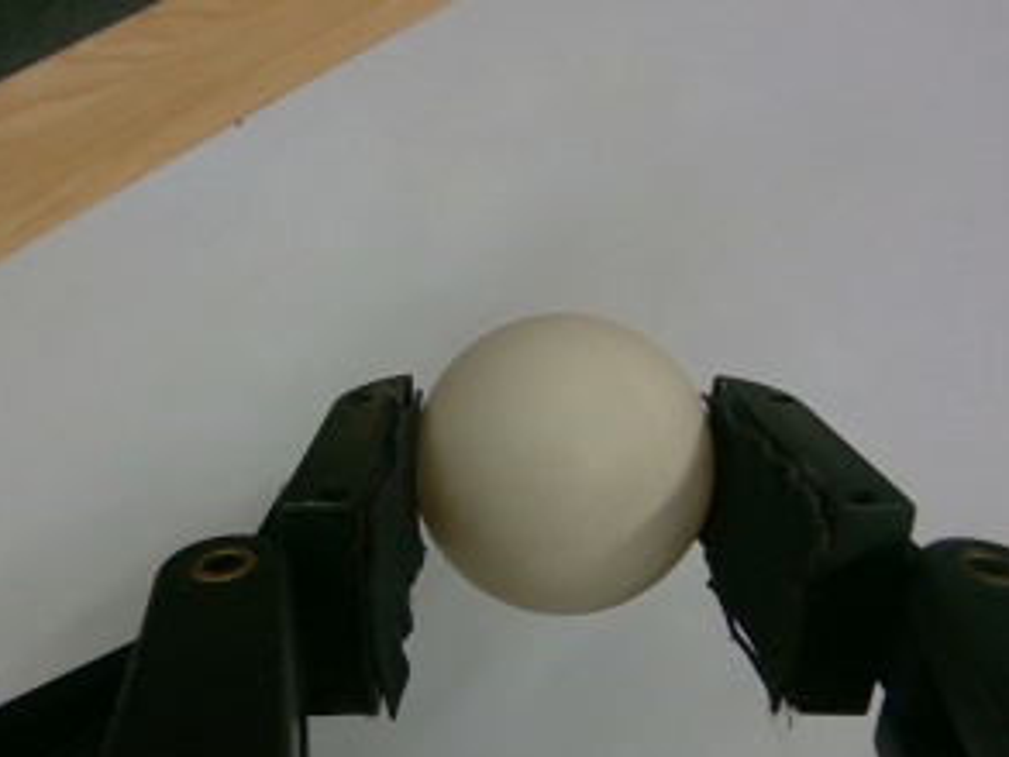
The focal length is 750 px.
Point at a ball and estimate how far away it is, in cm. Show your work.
Pixel: (600, 538)
Endpoints: (418, 445), (712, 482)
Apparent size = sqrt((712 - 418)^2 + (482 - 445)^2) = 296 px
Real size ≈ 3.7 cm
Distance from the camera = focal length * real size / apparent size = 750 * 3.7 / 296 = 9.4 cm
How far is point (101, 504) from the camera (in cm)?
20.6
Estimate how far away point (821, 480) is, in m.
0.075
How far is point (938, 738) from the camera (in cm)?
6.3
